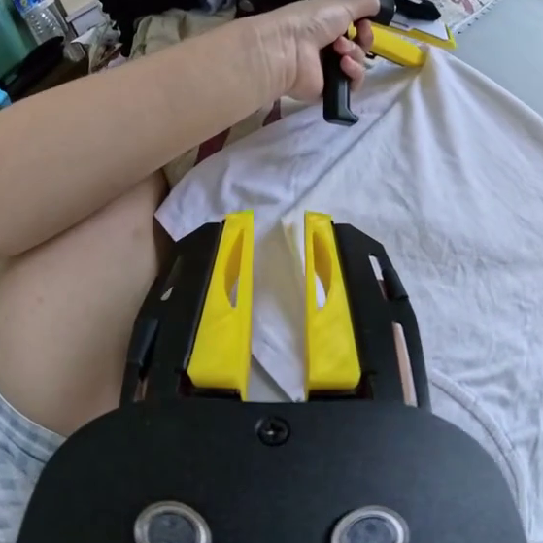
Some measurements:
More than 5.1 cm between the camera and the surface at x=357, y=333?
yes

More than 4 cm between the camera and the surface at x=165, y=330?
yes

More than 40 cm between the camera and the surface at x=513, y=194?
no

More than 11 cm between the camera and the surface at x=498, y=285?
yes

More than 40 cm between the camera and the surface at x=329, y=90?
no

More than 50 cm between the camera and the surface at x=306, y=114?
no

